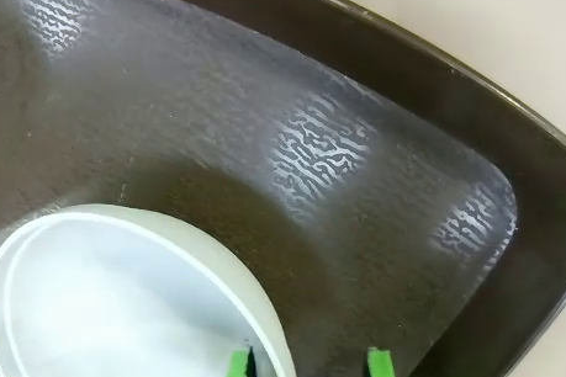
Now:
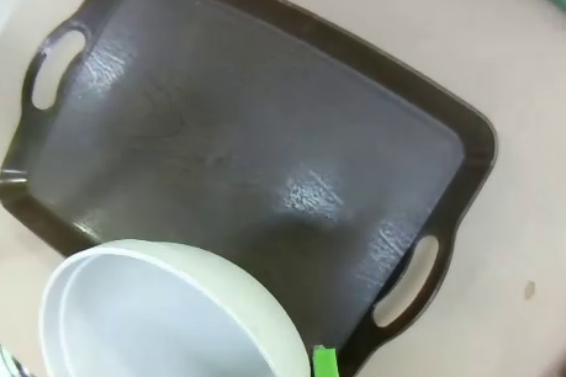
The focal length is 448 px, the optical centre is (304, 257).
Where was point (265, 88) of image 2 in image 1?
[72, 96]
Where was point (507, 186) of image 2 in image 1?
out of view
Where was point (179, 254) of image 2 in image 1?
moved
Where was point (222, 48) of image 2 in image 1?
[2, 29]
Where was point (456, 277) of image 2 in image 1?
out of view
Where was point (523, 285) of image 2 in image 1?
out of view
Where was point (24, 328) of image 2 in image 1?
out of view
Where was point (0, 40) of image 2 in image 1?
out of view
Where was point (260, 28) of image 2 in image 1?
out of view
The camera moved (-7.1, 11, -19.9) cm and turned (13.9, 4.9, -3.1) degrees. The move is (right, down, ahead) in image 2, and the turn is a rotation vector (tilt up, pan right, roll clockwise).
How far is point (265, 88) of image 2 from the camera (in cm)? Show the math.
Same point in image 1: (72, 96)
Lens distortion: too large to triangulate
Depth ≈ 35.5 cm
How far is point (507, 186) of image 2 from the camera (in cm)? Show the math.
Same point in image 1: out of view, so can't triangulate
Depth ≈ 34.6 cm
